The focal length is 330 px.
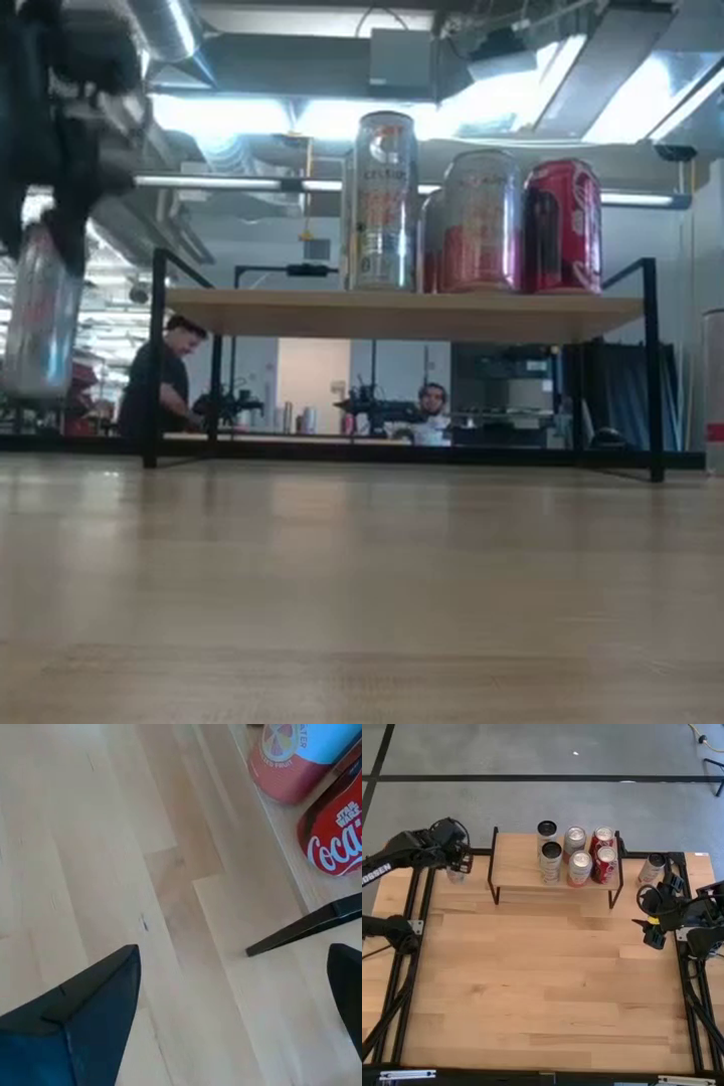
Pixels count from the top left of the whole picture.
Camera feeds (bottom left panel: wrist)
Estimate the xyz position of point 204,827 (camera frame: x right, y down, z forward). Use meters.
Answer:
(0.032, -0.103, 0.429)

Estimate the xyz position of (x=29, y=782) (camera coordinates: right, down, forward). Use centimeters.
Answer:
(-18.2, -14.8, 40.6)

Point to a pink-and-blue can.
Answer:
(298, 749)

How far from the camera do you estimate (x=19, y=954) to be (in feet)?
1.13

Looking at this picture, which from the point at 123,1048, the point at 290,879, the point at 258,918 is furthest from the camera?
the point at 258,918

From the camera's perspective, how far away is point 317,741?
8.22 inches

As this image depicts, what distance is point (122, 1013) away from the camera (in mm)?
90

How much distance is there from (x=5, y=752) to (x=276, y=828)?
35.0 centimetres

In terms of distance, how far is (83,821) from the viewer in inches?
15.85

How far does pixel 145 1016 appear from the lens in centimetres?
34.6

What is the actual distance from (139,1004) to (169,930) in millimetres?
87

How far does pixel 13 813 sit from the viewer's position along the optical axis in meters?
0.39

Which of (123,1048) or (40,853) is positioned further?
(40,853)

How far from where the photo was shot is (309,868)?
0.865ft

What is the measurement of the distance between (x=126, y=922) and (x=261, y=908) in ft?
0.55

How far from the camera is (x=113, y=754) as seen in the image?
43.9cm

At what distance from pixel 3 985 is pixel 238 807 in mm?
352

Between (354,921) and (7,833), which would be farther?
(354,921)
